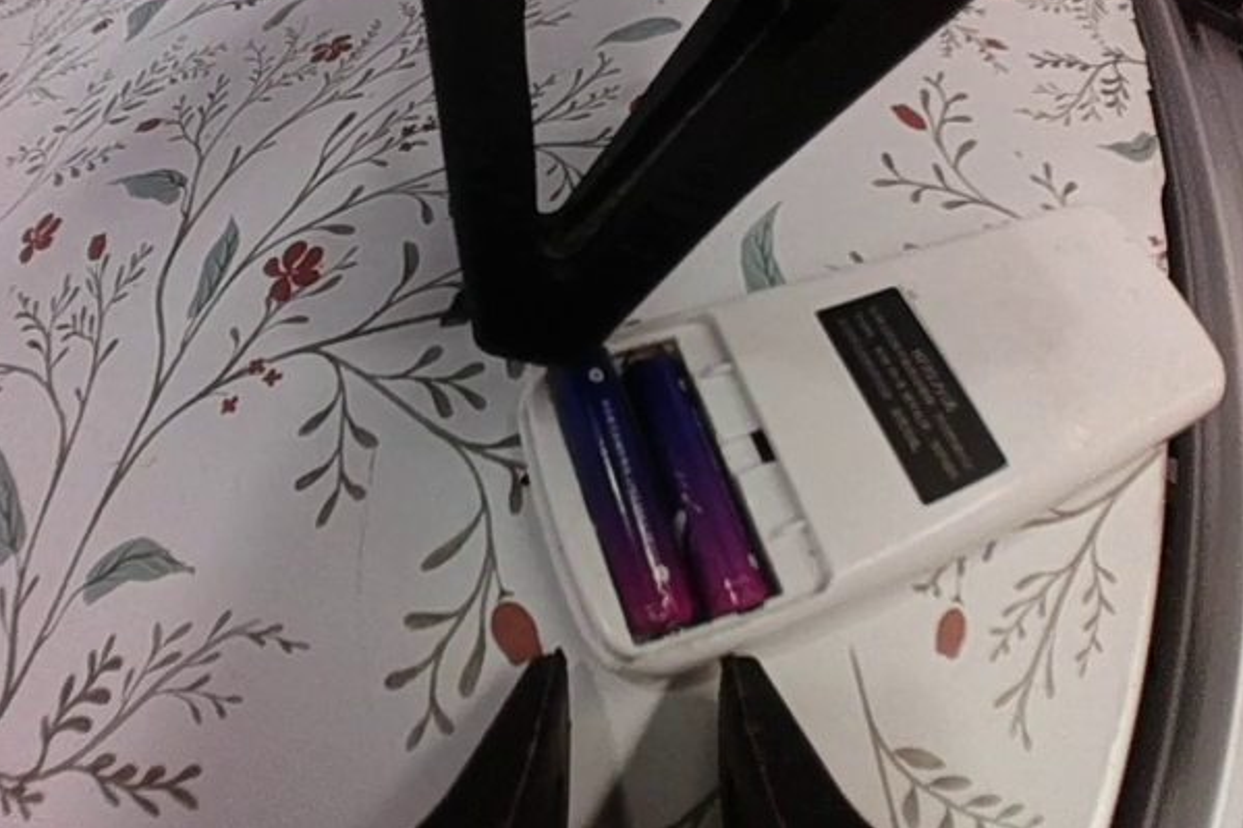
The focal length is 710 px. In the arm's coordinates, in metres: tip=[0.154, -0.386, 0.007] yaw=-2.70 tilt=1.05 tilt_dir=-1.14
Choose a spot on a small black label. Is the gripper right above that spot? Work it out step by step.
Small black label: at (945, 447)
Going straight down, the gripper lands at: (643, 683)
Gap right in the picture ≈ 0.046 m
Gap up in the picture ≈ 0.032 m
Picture right, in the arm's axes = (cos(yaw), sin(yaw)) = (cos(-2.70), sin(-2.70)) = (-0.904, -0.427)
Picture up, in the arm's axes = (-sin(yaw), cos(yaw)) = (0.427, -0.904)
Move = gap right · picture right + gap up · picture up = 0.046 · (-0.904, -0.427) + 0.032 · (0.427, -0.904) = (-0.028, -0.049) m
Target = tip + move = (0.154, -0.386) + (-0.028, -0.049) = (0.126, -0.435) m
Distance to move = √((-0.028)² + (-0.049)²) = 0.056 m
Lined up (within 0.02 m)? 0.056 ≥ 0.02, so no
